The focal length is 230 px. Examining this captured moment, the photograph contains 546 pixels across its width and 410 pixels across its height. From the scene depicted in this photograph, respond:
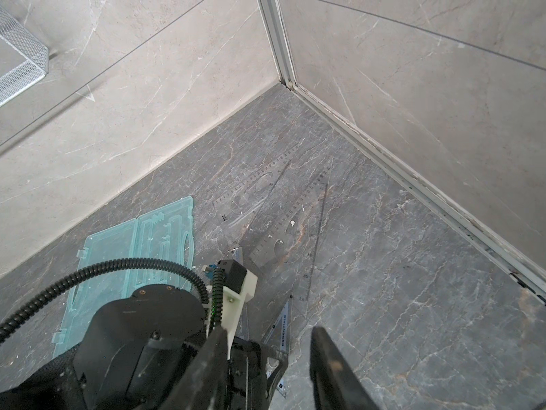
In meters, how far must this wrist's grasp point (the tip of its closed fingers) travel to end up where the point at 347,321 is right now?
0.267

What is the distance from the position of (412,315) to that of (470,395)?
0.273 ft

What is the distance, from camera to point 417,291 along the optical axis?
31.1 centimetres

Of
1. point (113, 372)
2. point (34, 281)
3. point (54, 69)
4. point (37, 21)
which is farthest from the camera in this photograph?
point (34, 281)

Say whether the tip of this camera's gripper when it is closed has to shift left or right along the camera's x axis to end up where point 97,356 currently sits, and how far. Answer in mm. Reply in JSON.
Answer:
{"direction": "left", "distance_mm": 98}

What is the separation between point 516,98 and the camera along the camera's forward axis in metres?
0.243

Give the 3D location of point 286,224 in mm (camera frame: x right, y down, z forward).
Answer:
(23, 34, 423)

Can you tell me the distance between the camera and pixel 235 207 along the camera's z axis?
478mm

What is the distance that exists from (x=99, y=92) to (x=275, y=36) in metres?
0.436

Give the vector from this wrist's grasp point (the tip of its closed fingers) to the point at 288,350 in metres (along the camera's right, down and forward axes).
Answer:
(0.022, 0.141, 0.229)

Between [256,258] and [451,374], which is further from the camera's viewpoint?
[256,258]

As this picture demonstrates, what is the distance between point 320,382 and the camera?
0.265 ft

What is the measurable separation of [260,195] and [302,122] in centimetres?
19.6

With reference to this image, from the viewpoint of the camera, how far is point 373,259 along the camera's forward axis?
0.347 metres

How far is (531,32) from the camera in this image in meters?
0.207

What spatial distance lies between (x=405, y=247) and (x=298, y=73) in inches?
20.51

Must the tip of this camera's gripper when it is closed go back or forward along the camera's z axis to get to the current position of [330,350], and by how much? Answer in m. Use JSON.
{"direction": "back", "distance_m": 0.017}

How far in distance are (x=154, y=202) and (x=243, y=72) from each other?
1.296ft

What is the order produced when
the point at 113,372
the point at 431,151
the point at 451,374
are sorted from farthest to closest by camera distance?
the point at 431,151, the point at 451,374, the point at 113,372

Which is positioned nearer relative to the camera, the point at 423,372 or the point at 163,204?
the point at 423,372

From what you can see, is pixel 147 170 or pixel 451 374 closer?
pixel 451 374

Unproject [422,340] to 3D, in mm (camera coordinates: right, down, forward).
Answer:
(186, 156, 285)

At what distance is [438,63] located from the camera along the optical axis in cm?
29.5

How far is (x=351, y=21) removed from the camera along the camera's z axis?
381 mm

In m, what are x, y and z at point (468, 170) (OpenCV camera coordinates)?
(0.287, -0.047, 0.338)

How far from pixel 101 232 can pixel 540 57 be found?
789 millimetres

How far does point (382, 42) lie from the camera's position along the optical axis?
351 mm
